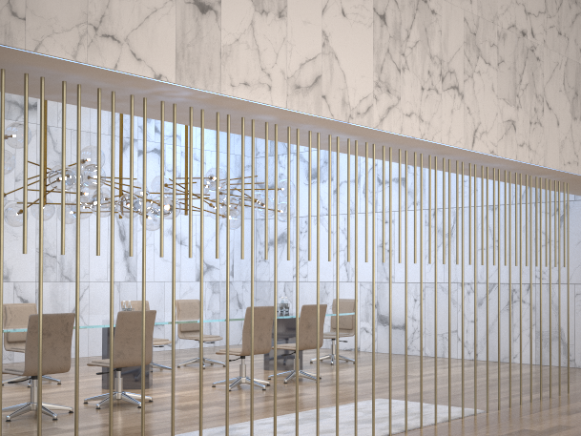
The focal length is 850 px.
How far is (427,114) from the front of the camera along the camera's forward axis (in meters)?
7.19

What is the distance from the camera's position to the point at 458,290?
13.9 meters

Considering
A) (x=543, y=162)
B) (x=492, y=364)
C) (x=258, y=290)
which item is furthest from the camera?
(x=258, y=290)

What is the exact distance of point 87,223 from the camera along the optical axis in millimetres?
14076

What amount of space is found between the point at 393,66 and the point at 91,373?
22.4ft

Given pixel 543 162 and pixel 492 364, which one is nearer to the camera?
pixel 543 162

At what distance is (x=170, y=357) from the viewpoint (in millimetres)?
13966

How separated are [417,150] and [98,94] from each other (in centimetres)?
356

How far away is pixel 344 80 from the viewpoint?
635 centimetres

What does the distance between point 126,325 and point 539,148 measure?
4.61 meters

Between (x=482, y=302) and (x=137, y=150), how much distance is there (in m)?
6.46

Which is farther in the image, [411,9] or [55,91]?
[411,9]

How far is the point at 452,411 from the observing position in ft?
27.3

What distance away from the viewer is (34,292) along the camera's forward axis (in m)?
13.3

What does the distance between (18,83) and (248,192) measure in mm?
11905

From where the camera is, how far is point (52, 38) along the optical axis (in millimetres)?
4483

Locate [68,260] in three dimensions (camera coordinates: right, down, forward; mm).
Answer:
(-3626, 701, 13763)

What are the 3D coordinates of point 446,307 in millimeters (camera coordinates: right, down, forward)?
(2595, 1498, 14076)

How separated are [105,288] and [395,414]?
24.5 ft

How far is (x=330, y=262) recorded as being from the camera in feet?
51.7

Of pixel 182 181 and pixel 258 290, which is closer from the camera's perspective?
pixel 182 181

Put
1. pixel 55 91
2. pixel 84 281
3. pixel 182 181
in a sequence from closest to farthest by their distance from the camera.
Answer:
pixel 55 91 → pixel 84 281 → pixel 182 181

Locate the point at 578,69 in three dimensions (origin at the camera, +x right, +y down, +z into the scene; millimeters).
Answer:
(3220, -1659, 9571)
